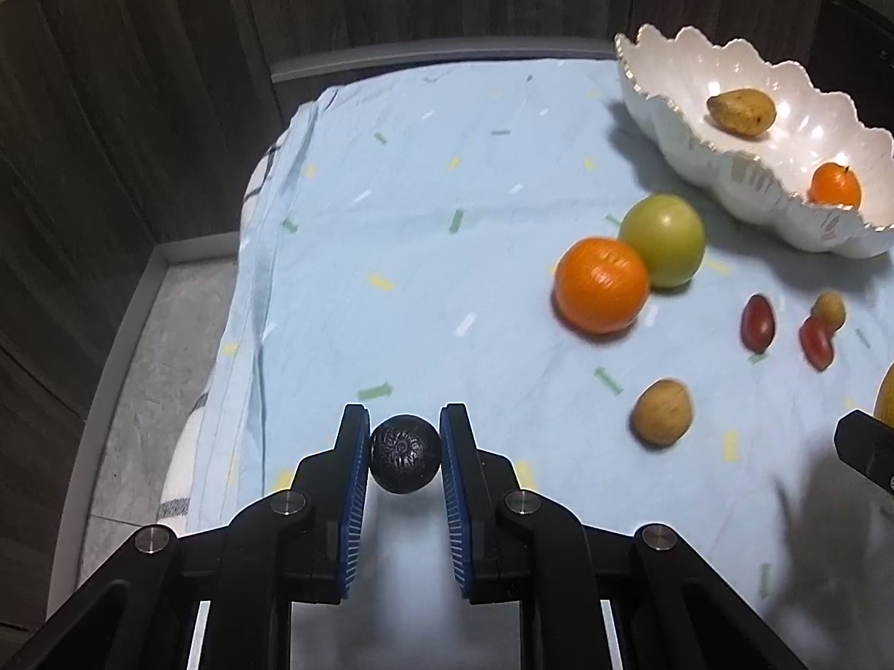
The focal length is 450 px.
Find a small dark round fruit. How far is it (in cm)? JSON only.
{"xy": [407, 445], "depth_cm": 10.7}
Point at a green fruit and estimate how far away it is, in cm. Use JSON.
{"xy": [663, 227], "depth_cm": 18.7}
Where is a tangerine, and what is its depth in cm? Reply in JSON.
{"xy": [601, 277], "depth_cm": 17.8}
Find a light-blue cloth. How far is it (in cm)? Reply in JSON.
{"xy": [423, 201], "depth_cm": 26.4}
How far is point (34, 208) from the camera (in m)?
0.527
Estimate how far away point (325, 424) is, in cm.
17.9
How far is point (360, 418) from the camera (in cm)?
11.5
